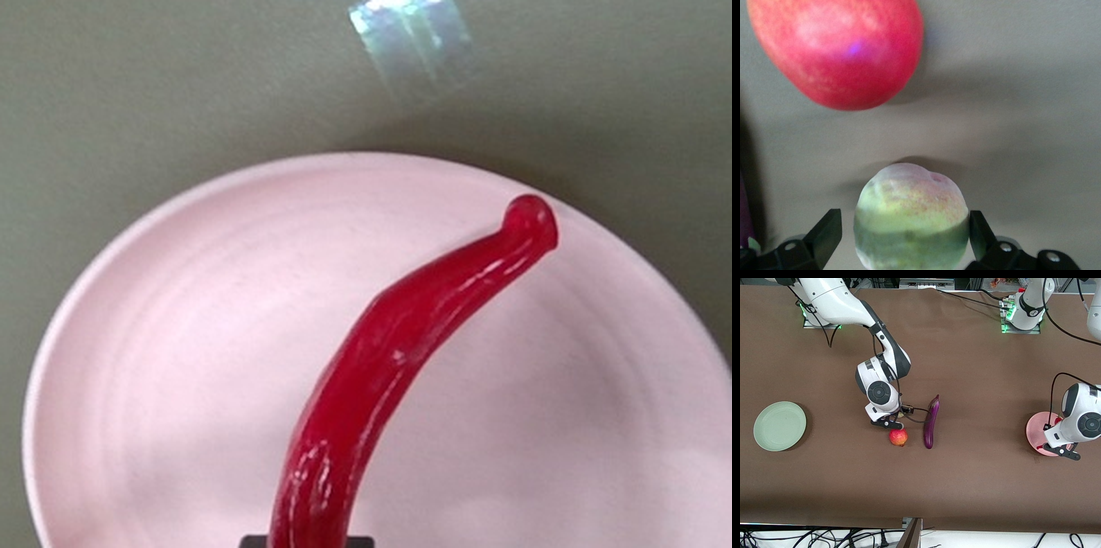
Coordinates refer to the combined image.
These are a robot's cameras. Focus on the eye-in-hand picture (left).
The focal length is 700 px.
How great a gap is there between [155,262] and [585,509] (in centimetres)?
13.6

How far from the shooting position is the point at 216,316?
0.191m

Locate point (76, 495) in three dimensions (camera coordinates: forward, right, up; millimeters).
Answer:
(201, -86, -66)

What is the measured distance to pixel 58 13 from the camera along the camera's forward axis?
0.181 metres

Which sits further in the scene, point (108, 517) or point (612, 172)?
point (108, 517)

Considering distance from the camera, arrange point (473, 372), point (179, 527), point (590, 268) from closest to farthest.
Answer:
point (590, 268) < point (473, 372) < point (179, 527)

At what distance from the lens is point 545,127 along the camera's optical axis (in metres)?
0.176

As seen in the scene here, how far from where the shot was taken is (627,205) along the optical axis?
0.179 meters

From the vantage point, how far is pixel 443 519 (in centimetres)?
20.2

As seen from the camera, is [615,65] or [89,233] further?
[89,233]

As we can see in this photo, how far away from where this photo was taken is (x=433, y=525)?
0.202m

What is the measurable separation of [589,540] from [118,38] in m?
0.188

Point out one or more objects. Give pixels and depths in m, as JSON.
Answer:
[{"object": "red chili pepper", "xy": [380, 363], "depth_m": 0.142}, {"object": "pink plate", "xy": [164, 397], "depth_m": 0.201}]

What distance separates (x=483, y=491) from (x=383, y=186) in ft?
0.306

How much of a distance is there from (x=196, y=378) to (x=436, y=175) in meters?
0.091

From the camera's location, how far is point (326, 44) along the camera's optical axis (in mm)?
176

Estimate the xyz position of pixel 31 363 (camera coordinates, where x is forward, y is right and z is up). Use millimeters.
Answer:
(211, -104, -28)

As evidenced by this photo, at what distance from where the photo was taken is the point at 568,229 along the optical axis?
161 millimetres
